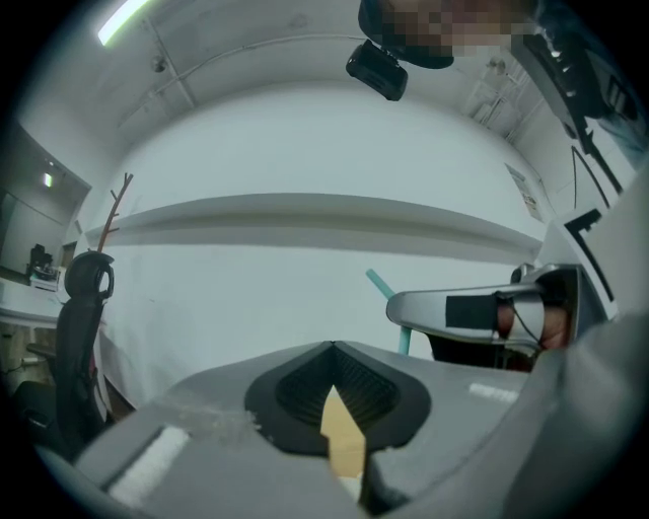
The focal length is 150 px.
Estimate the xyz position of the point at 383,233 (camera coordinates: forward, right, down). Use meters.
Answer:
(0.654, 0.257, -0.120)

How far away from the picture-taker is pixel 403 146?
61.6 centimetres

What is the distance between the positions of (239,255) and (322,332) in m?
0.48

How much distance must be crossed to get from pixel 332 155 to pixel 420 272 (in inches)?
24.99

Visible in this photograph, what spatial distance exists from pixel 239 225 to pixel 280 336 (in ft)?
1.75

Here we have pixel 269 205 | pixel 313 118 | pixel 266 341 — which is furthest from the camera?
pixel 313 118

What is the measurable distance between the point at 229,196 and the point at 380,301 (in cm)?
73.5

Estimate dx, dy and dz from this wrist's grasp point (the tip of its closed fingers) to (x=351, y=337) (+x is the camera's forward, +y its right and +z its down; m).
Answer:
(0.425, 0.086, 0.235)

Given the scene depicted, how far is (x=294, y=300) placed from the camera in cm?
57.4

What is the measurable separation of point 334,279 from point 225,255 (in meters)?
0.50

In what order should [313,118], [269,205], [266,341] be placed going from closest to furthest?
[266,341] → [269,205] → [313,118]

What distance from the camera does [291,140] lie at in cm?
62.4

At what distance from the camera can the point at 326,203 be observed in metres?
0.57

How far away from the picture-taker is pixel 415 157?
0.59 m

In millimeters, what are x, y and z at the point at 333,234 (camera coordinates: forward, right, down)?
(652, 30, -111)

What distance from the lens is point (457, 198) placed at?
53.2 cm

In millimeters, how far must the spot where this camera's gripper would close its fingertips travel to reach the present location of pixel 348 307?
481

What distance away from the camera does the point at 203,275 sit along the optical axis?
23.65 inches

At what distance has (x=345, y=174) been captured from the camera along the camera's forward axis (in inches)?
21.60

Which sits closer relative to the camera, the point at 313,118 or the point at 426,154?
the point at 426,154

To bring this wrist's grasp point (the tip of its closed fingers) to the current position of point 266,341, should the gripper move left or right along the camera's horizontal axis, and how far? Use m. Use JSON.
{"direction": "left", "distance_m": 0.239}

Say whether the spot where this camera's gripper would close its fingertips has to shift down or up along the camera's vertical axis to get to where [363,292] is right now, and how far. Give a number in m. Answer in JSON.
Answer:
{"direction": "down", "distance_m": 0.072}

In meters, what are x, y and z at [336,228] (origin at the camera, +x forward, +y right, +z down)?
(0.659, 0.044, -0.140)

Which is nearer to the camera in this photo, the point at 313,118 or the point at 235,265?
the point at 235,265

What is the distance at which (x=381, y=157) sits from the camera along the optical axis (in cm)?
58.4

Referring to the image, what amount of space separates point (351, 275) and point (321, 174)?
0.41 metres

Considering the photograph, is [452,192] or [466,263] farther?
[466,263]
